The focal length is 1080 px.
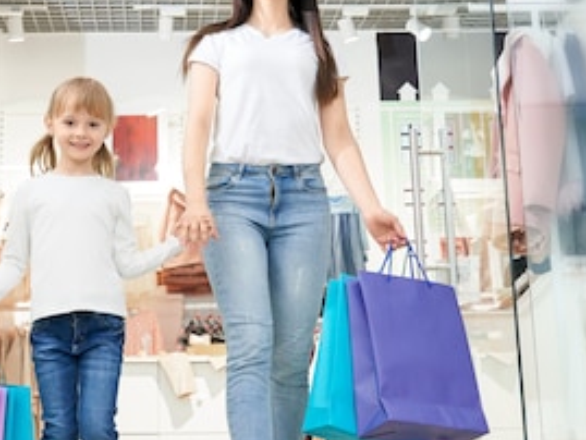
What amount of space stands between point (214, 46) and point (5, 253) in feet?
2.34

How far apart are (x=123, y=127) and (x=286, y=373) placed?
3.61 meters

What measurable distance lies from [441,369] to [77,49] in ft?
13.6

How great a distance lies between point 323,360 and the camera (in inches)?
84.9

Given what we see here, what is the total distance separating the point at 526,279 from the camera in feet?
9.57

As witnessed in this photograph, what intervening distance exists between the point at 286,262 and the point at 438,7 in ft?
8.29

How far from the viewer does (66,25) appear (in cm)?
579

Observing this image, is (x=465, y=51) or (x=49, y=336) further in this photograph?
(x=465, y=51)

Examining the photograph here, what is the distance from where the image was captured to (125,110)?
5.70 metres

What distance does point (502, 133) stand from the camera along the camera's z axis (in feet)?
10.0

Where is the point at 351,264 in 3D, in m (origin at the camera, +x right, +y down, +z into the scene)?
(0.26, 0.20, 5.00)

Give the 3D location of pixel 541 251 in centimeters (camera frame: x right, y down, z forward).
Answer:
(63, 8, 283)

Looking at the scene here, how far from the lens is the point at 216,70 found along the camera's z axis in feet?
7.55

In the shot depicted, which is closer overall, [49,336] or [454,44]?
[49,336]

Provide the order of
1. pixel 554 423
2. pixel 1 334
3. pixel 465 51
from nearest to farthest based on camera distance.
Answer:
pixel 554 423, pixel 465 51, pixel 1 334

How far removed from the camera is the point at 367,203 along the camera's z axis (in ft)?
7.52

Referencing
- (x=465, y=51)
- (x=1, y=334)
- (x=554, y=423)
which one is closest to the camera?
(x=554, y=423)

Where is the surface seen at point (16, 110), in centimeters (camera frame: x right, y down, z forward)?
(-146, -58, 560)

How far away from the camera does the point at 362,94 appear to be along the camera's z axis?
563cm

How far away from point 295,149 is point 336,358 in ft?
1.41

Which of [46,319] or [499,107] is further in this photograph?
[499,107]

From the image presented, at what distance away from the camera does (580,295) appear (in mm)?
2720

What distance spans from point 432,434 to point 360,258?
2871mm
